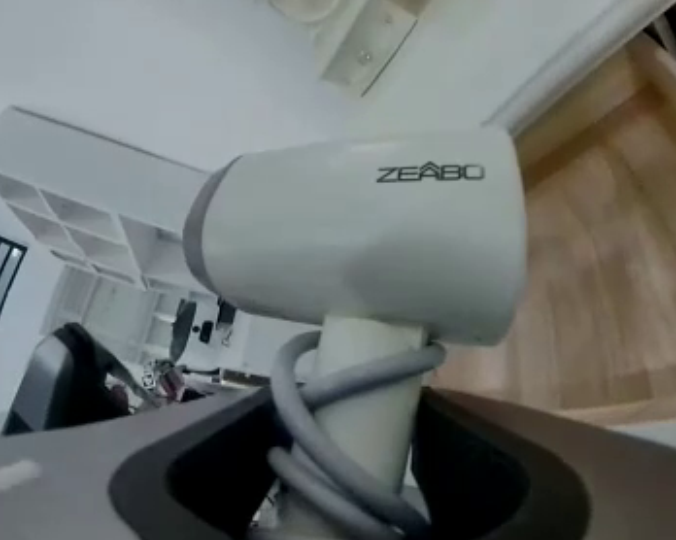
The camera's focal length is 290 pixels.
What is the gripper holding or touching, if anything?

A hair dryer, by its handle.

Give the depth of the point at (94, 206) relative to the camera. I need it in centimeters.

74.5 cm.

What's the camera's distance to the hair dryer at pixel (364, 243) in centimeters?

8.2 cm.

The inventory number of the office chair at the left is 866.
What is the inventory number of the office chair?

The office chair's inventory number is 866.

I want to know how far the point at (488, 282) is from the hair dryer at pixel (364, 243). I need it in centimeters.

3.6 cm.

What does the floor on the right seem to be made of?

Wood, or something wood-like.

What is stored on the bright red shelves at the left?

The shelves are white, not red.

